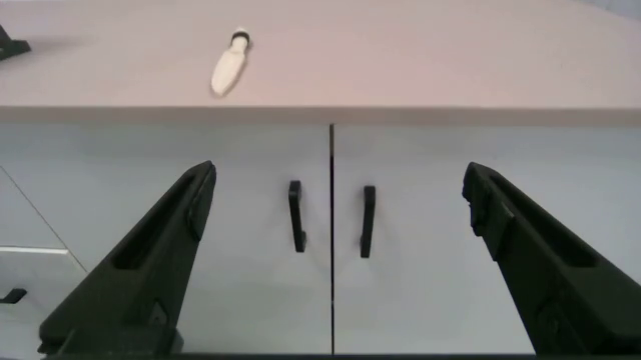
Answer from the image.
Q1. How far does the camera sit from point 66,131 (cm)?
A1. 31.6 cm

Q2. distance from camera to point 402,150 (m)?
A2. 0.304 m

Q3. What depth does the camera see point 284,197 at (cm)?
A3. 35.5 cm

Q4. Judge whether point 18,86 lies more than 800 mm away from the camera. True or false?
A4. false

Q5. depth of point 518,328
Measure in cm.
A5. 49.0 cm

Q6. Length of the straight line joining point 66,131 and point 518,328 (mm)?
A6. 634 mm

